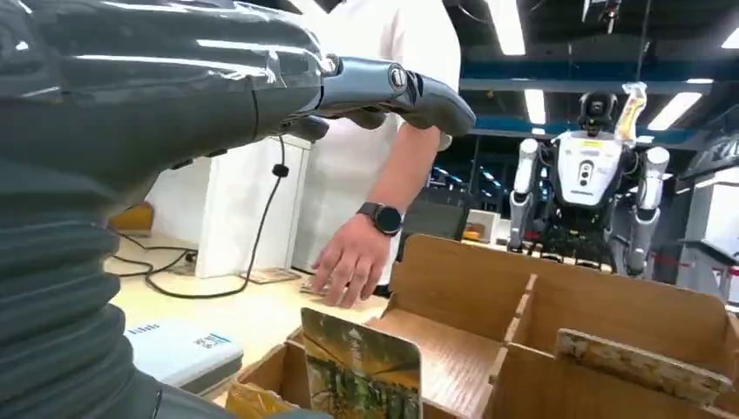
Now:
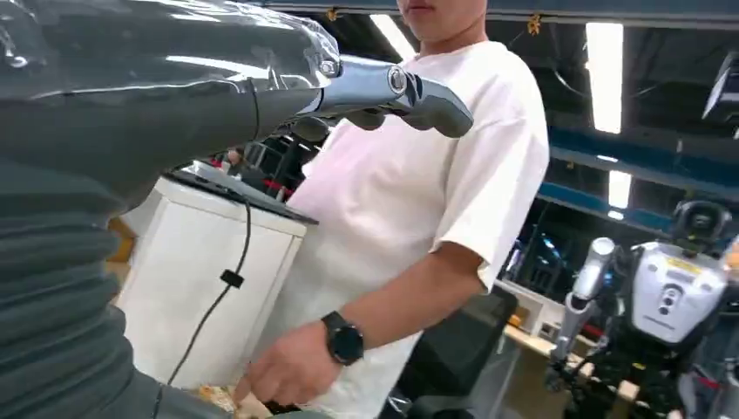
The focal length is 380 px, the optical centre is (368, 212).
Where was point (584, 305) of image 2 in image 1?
[524, 197]
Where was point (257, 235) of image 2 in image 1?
[286, 147]
